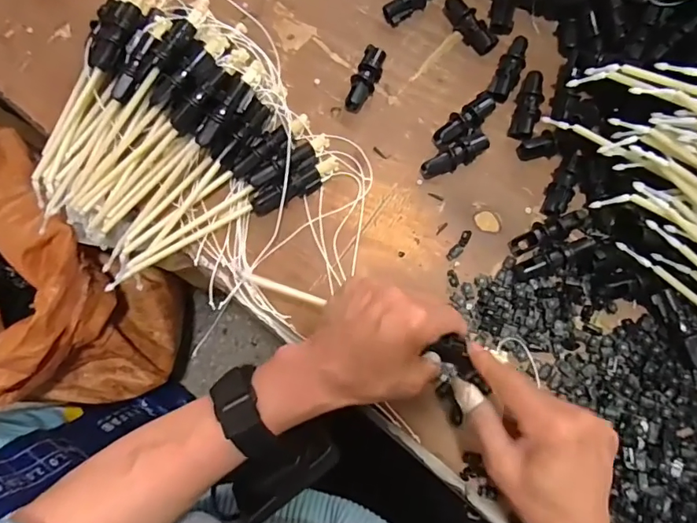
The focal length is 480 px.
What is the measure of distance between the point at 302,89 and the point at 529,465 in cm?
37.7

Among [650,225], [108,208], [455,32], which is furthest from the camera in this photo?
[455,32]

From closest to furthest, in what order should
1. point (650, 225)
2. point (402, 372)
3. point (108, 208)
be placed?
1. point (402, 372)
2. point (650, 225)
3. point (108, 208)

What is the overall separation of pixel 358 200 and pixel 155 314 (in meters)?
0.52

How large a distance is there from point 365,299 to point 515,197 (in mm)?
201

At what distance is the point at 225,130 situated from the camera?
41.7 cm

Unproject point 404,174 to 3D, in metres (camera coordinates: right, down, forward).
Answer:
(0.054, -0.083, 0.450)

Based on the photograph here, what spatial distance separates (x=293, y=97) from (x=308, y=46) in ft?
0.20

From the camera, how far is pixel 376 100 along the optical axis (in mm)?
467

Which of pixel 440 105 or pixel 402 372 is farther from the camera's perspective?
pixel 440 105

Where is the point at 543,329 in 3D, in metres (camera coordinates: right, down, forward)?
(0.166, 0.056, 0.406)

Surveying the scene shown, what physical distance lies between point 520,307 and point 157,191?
0.34 m

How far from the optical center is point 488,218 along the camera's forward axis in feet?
1.43

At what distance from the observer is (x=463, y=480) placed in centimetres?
38.7

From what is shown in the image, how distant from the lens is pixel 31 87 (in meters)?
0.49

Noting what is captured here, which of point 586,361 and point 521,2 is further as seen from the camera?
point 521,2

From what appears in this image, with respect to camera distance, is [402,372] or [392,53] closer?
[402,372]

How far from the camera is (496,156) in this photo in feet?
1.48

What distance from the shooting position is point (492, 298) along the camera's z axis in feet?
1.37

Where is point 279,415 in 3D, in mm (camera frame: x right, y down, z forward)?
(-41, 92, 303)

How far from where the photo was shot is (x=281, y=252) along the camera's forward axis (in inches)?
17.24

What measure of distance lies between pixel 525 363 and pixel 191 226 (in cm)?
31.3

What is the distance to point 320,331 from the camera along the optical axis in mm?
330
